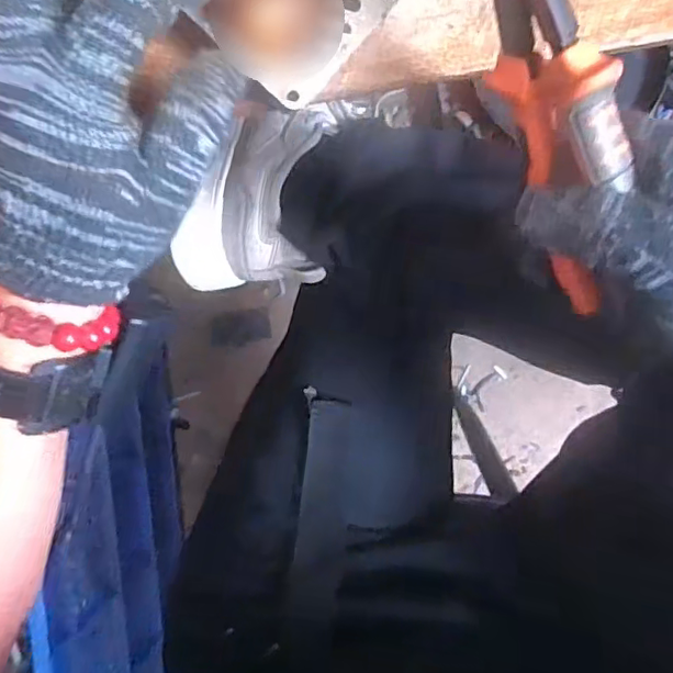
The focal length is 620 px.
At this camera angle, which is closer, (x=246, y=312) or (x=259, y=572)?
(x=259, y=572)

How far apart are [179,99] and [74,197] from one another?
0.055 meters

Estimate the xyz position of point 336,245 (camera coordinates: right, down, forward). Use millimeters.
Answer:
(0, -67, 432)

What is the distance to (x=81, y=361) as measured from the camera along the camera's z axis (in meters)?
0.288

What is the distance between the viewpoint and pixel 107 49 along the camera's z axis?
0.682 feet

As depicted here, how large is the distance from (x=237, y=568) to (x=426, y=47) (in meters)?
0.339

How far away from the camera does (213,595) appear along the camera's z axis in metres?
0.443

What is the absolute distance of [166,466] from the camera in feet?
3.046

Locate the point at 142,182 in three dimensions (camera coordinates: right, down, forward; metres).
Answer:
(-0.075, -0.061, 0.236)

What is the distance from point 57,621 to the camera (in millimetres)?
670

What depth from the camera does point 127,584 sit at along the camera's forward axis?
790 mm

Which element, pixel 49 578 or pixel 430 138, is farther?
pixel 49 578

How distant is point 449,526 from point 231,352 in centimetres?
62.7

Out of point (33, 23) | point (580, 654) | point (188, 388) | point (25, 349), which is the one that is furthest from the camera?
point (188, 388)

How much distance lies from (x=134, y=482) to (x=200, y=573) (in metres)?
0.424

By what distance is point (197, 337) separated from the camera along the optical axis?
0.989 meters

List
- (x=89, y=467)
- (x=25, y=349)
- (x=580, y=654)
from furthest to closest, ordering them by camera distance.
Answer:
(x=89, y=467), (x=580, y=654), (x=25, y=349)

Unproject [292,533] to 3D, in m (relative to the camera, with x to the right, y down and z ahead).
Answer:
(-0.026, 0.118, 0.419)

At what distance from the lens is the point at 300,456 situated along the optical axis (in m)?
0.431

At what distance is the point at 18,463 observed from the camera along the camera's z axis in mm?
290

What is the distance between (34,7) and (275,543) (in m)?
0.331

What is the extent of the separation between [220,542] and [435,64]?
340 millimetres

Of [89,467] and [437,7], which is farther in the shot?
[89,467]
